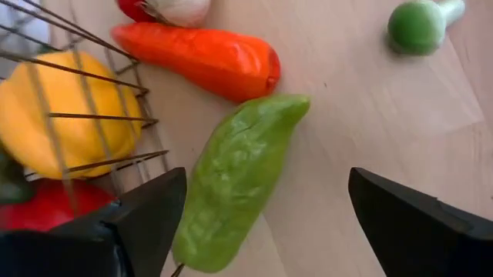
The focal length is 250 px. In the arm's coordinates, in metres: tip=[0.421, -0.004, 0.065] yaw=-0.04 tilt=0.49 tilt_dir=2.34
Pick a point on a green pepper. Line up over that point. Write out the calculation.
Green pepper: pixel (239, 177)
Going straight down, the gripper lands at: (285, 169)
Gap right in the image: about -0.020 m
Gap up in the image: about -0.003 m
Image right, in the arm's axes = (cos(yaw), sin(yaw)) = (cos(-0.04), sin(-0.04)) = (0.999, -0.040)
Image up, in the arm's axes = (-sin(yaw), cos(yaw)) = (0.040, 0.999)
Move = gap right * image right + gap up * image up = -0.020 * (0.999, -0.040) + (-0.003) * (0.040, 0.999) = (-0.020, -0.002) m
Target = tip + move = (0.421, -0.004) + (-0.020, -0.002) = (0.401, -0.006) m
Distance to move = sqrt((-0.020)^2 + (-0.002)^2) = 0.02010 m
Lined up to begin with (within 0.02 m)? 0.02010 >= 0.02, so no
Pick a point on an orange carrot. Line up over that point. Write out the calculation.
Orange carrot: pixel (199, 57)
Going straight down, the gripper lands at: (285, 169)
Gap right in the image: about -0.051 m
Gap up in the image: about 0.067 m
Image right, in the arm's axes = (cos(yaw), sin(yaw)) = (cos(-0.04), sin(-0.04)) = (0.999, -0.040)
Image up, in the arm's axes = (-sin(yaw), cos(yaw)) = (0.040, 0.999)
Move = gap right * image right + gap up * image up = -0.051 * (0.999, -0.040) + 0.067 * (0.040, 0.999) = (-0.048, 0.069) m
Target = tip + move = (0.421, -0.004) + (-0.048, 0.069) = (0.373, 0.065) m
Distance to move = sqrt((-0.048)^2 + 0.069^2) = 0.084 m
Lined up to begin with (within 0.02 m)? 0.084 >= 0.02, so no
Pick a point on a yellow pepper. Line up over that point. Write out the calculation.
Yellow pepper: pixel (68, 98)
Going straight down, the gripper lands at: (285, 169)
Gap right in the image: about -0.123 m
Gap up in the image: about 0.041 m
Image right, in the arm's axes = (cos(yaw), sin(yaw)) = (cos(-0.04), sin(-0.04)) = (0.999, -0.040)
Image up, in the arm's axes = (-sin(yaw), cos(yaw)) = (0.040, 0.999)
Move = gap right * image right + gap up * image up = -0.123 * (0.999, -0.040) + 0.041 * (0.040, 0.999) = (-0.121, 0.046) m
Target = tip + move = (0.421, -0.004) + (-0.121, 0.046) = (0.300, 0.042) m
Distance to move = sqrt((-0.121)^2 + 0.046^2) = 0.129 m
Lined up to begin with (within 0.02 m)? 0.129 >= 0.02, so no
